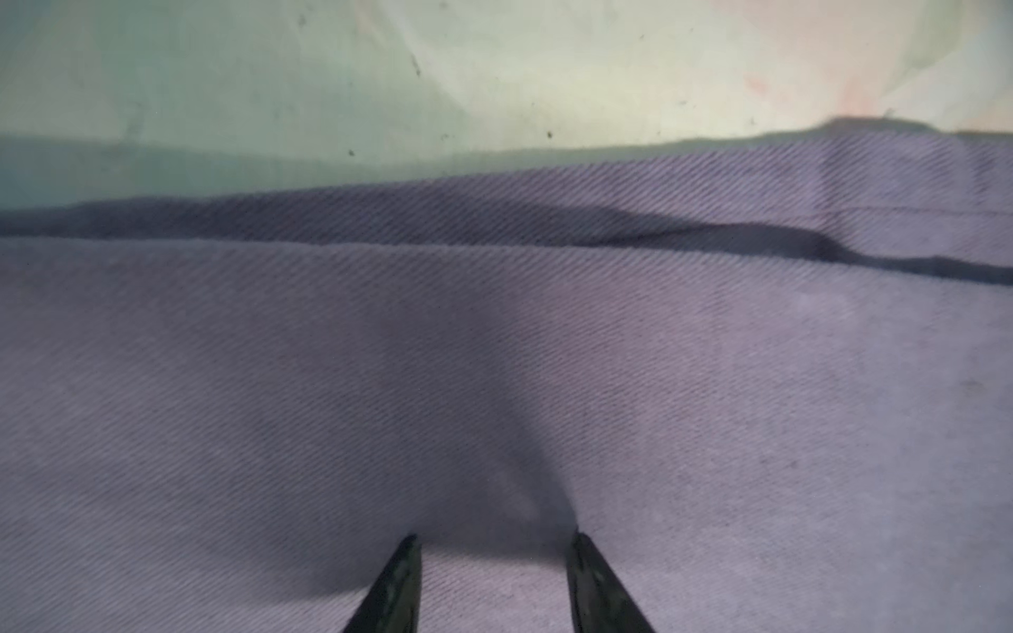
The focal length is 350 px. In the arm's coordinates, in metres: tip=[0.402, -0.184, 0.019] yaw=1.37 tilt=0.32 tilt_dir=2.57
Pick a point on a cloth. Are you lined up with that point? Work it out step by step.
Cloth: pixel (694, 354)
Spot straight below the gripper: (497, 534)
Offset right in the image ~ 0.050 m
Offset up in the image ~ 0.045 m
Image right, in the arm's axes = (cos(yaw), sin(yaw)) = (cos(1.37), sin(1.37)) = (0.199, 0.980)
Image up, in the arm's axes = (-sin(yaw), cos(yaw)) = (-0.980, 0.199)
Move = offset right * image right + offset up * image up = 0.050 * (0.199, 0.980) + 0.045 * (-0.980, 0.199) = (-0.034, 0.058) m
New position = tip + move = (0.402, -0.184) + (-0.034, 0.058) = (0.368, -0.126) m
Length of the move = sqrt((-0.034)**2 + 0.058**2) = 0.067 m
Lined up (within 0.02 m)? 0.067 >= 0.02, so no
